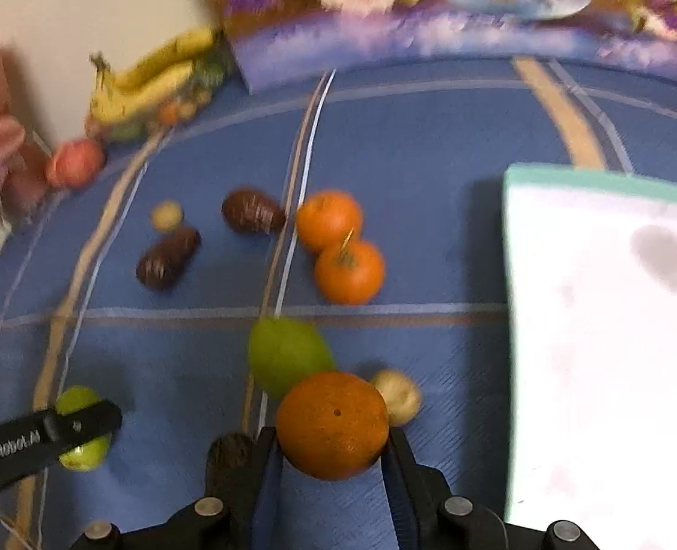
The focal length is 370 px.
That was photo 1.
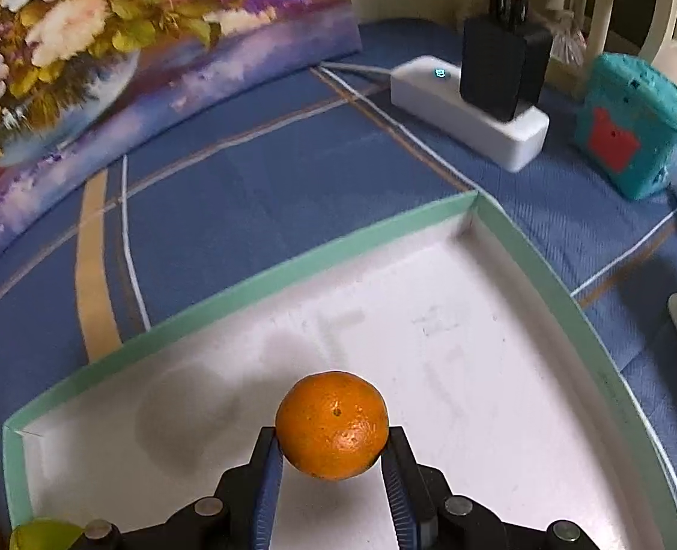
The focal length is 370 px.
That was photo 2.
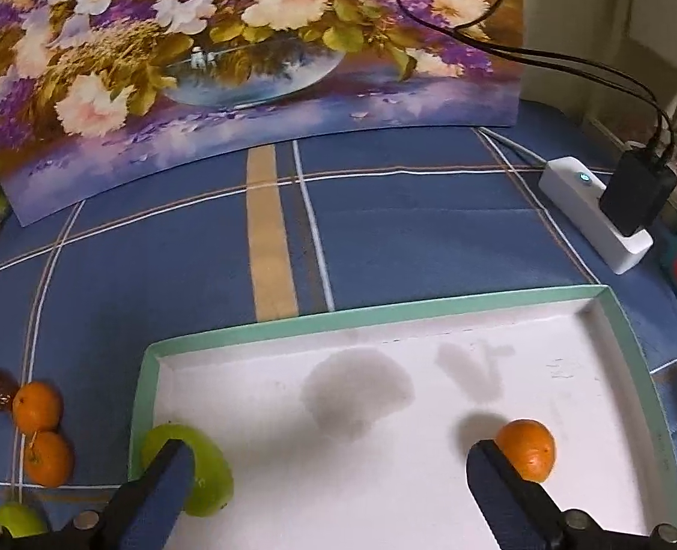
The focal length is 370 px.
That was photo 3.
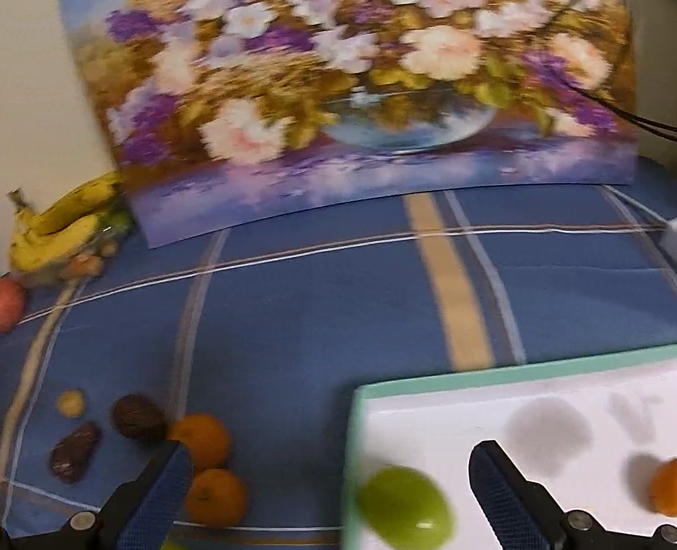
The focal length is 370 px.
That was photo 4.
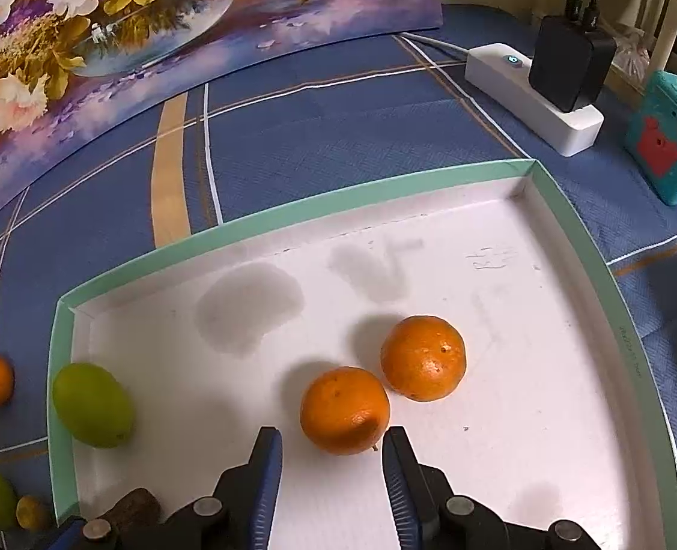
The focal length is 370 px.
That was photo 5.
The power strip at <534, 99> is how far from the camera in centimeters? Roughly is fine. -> It's about 22 centimetres away.
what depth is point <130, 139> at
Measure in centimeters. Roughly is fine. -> Its depth is about 28 centimetres.
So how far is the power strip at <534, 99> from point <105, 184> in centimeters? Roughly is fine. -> My estimate is 33 centimetres.
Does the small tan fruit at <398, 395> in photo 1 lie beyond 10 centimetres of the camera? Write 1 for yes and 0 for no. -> 1
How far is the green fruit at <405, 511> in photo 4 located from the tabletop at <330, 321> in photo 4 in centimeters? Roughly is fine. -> Somewhere around 15 centimetres.
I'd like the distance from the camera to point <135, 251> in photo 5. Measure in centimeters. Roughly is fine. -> Maybe 21 centimetres.
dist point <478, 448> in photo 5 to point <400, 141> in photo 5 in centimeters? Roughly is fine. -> Around 19 centimetres, point to point.
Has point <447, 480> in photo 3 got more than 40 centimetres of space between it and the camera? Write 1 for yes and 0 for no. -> 0
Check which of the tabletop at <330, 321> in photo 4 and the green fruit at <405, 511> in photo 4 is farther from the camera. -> The tabletop is further away.
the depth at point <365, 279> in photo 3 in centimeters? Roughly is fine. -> It's 23 centimetres away.
